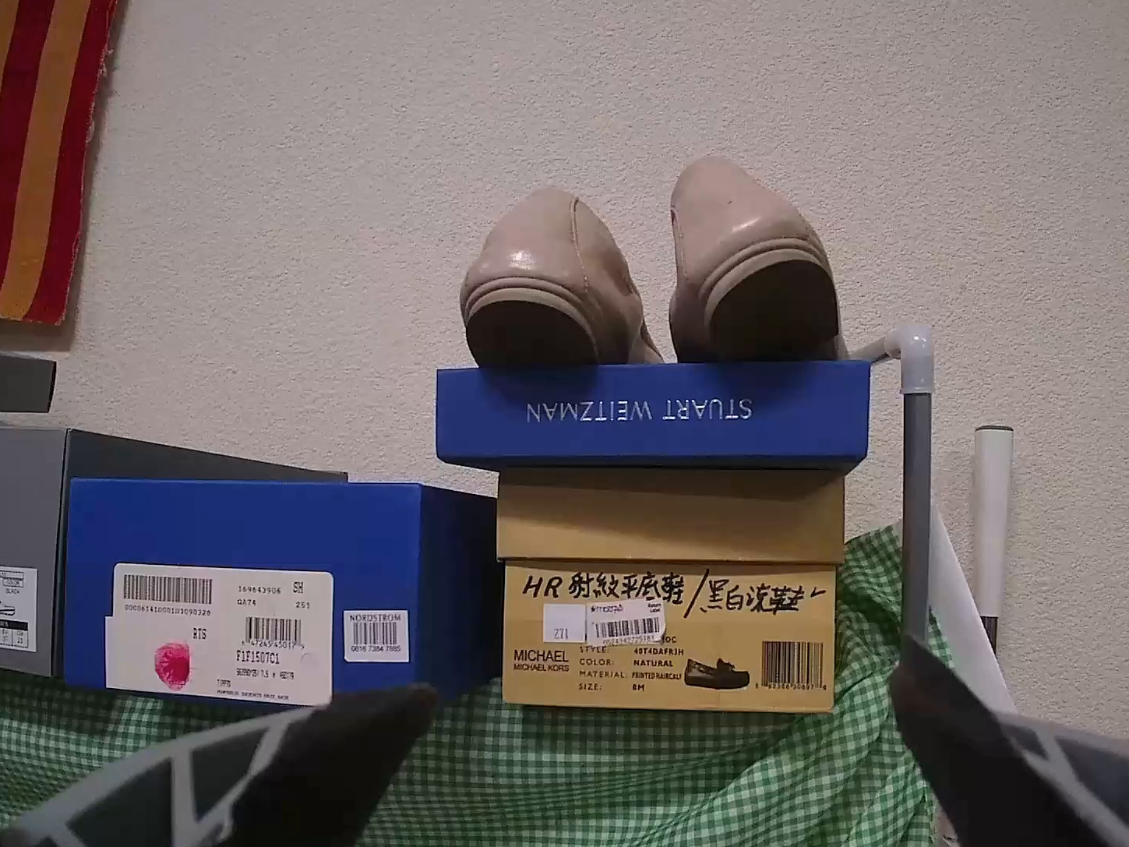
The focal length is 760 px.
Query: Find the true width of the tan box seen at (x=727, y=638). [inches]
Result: 2.4 inches
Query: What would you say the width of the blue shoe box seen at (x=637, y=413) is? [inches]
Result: 1.5 inches
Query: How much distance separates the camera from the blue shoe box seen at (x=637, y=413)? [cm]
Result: 28.3 centimetres
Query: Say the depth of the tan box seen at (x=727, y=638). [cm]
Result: 31.4 centimetres
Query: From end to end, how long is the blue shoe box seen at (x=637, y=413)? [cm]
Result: 16.6 centimetres
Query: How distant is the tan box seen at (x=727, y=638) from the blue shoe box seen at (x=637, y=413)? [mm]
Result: 102 millimetres
